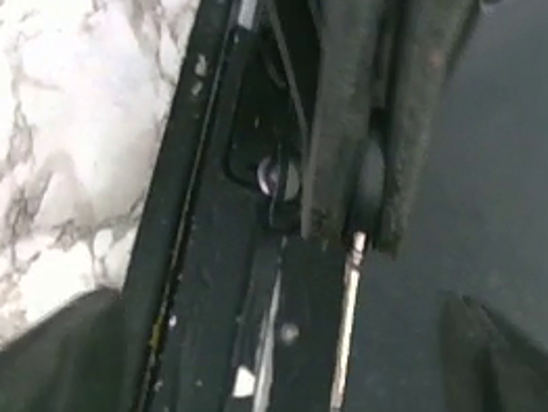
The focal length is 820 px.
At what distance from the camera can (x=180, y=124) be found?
498mm

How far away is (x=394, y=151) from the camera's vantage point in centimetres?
15.7

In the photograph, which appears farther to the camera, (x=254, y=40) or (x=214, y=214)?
(x=254, y=40)

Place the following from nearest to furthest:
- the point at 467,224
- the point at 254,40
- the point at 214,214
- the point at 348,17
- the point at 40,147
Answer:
the point at 348,17
the point at 40,147
the point at 214,214
the point at 254,40
the point at 467,224

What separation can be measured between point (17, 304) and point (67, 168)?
8.0cm

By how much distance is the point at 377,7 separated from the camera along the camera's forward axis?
0.501 ft

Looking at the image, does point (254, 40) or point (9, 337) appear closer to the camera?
point (9, 337)

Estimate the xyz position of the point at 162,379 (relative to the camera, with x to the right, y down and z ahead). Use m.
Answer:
(-0.060, 0.094, 0.446)

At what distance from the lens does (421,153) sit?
6.21 inches

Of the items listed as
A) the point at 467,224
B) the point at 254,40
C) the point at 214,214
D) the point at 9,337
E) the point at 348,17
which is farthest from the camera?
the point at 467,224

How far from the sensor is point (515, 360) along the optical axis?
0.115 metres

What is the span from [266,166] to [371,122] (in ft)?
1.180

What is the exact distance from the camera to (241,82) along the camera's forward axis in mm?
528

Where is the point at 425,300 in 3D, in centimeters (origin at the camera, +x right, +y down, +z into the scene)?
(10.5, 6.5, 56.1)

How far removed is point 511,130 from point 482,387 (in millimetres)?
566

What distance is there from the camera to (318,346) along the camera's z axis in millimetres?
502

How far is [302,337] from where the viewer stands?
497mm

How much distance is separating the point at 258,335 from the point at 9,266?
0.484ft

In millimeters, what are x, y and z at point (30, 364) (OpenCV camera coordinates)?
(-33, 22, 114)

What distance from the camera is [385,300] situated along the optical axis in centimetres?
54.2

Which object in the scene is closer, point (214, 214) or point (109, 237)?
point (109, 237)

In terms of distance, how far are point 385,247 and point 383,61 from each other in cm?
3.6

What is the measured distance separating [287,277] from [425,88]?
35.6cm
